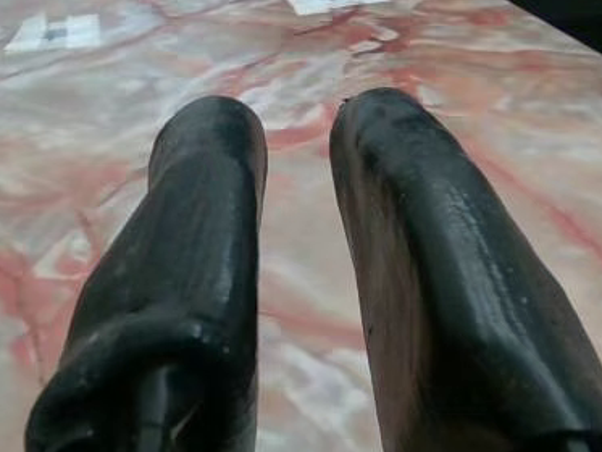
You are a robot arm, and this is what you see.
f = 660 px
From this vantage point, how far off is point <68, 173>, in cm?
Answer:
Point <68, 173> sits about 42.3 cm away.
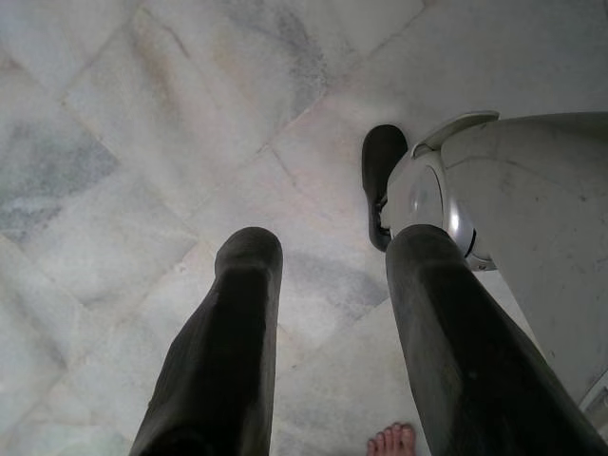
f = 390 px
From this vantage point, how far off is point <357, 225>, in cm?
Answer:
Point <357, 225> sits about 60.2 cm away.
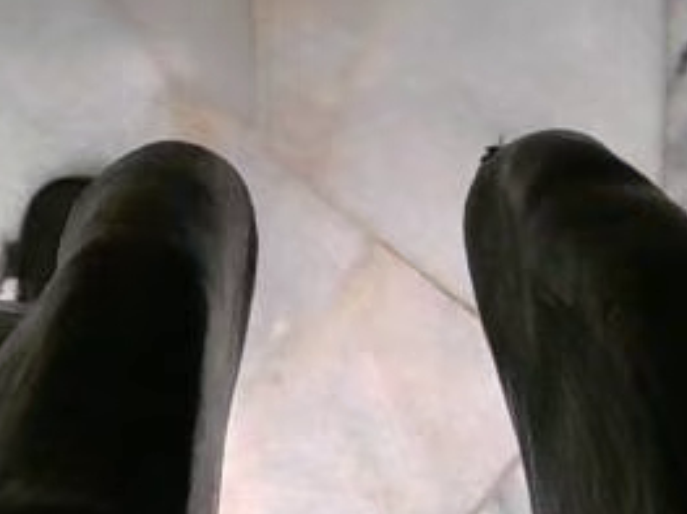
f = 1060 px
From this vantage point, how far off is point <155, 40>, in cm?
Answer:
Point <155, 40> sits about 63.2 cm away.
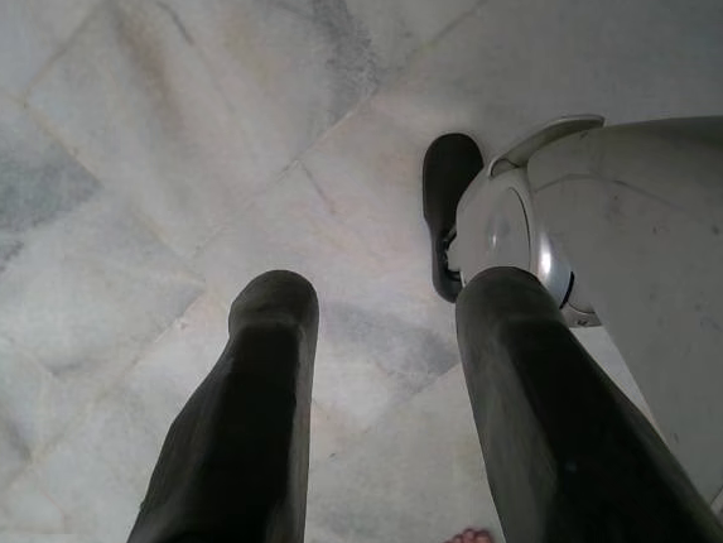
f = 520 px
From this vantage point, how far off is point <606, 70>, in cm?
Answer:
Point <606, 70> sits about 55.9 cm away.
